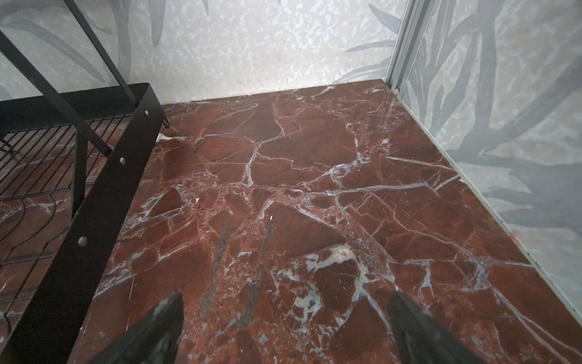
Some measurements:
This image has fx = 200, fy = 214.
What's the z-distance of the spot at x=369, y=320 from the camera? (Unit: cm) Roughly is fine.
approx. 18 cm

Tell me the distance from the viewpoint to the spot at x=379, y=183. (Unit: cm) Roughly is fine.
approx. 27 cm

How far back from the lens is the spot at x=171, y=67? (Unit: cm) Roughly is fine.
approx. 40 cm

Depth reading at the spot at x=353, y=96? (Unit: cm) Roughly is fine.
approx. 40 cm

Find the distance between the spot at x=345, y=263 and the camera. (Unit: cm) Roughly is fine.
approx. 21 cm

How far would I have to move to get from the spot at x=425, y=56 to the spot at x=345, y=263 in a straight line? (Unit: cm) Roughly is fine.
approx. 39 cm

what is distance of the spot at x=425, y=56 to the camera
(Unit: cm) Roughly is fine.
approx. 39 cm

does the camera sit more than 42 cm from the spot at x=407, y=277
no

